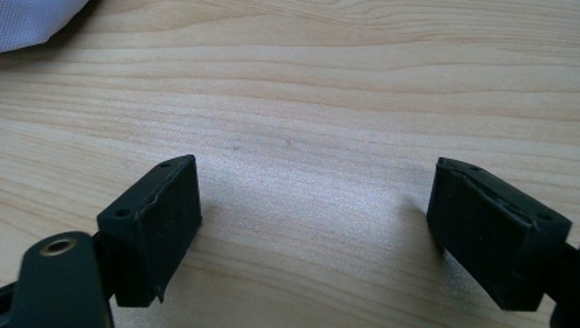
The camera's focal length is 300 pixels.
How much more distant than the spot at pixel <438, 291> is the spot at pixel <364, 127>?
2.8 cm
